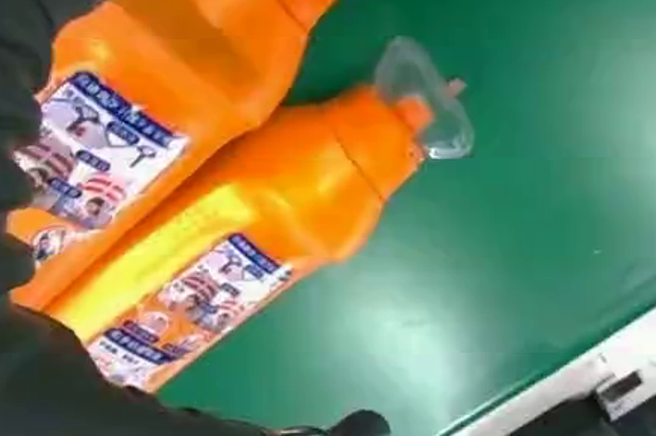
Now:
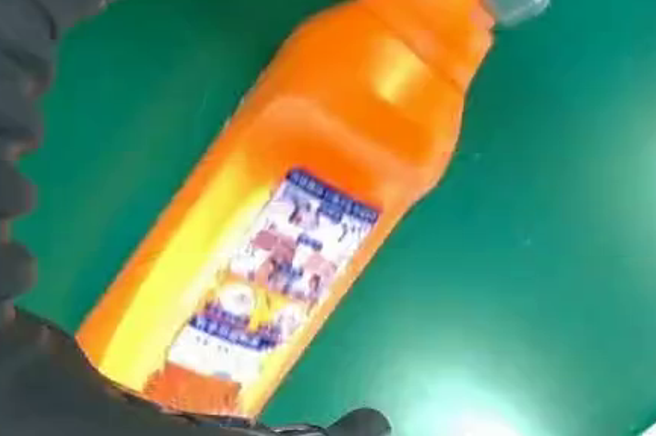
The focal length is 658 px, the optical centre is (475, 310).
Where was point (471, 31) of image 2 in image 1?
[403, 157]
